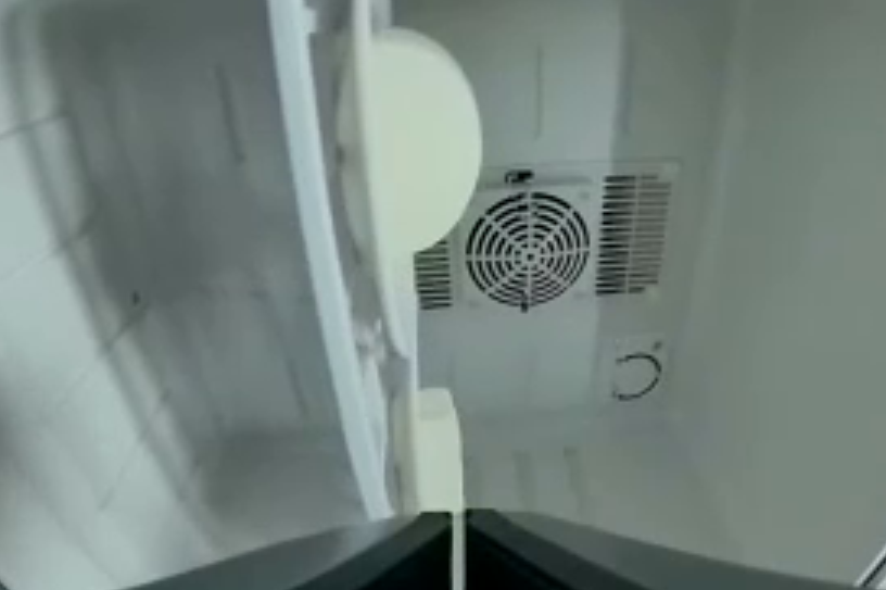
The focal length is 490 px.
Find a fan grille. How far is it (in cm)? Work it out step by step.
Location: (529, 242)
Endpoints: (485, 293), (572, 205)
Size in the image = √((572 − 485)² + (293 − 205)²) = 124 px
True size ≈ 8.0 cm
Depth = focal length × true size / size in the image = 490 × 8.0 / 124 = 31.6 cm
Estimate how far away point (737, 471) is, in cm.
29.6
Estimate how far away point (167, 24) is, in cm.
23.9
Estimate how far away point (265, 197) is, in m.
0.30
